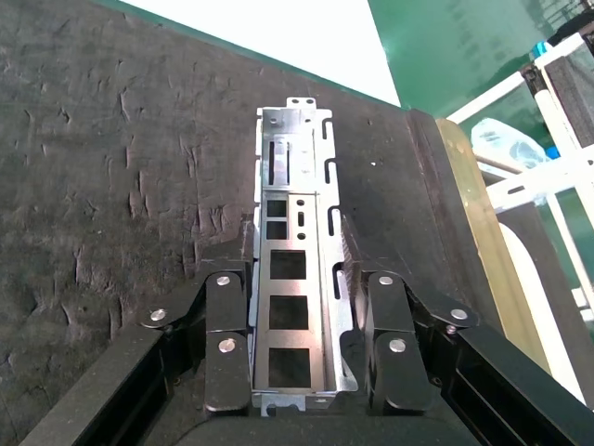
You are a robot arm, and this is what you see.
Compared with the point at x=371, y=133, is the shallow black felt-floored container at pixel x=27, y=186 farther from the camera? No.
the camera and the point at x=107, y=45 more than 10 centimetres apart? Yes.
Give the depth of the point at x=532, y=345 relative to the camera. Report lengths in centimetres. 24.1 centimetres.
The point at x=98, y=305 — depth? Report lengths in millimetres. 130 millimetres.
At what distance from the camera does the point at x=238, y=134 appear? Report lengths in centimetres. 19.1 centimetres.
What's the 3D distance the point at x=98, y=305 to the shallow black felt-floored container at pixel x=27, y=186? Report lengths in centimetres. 4.6 centimetres.
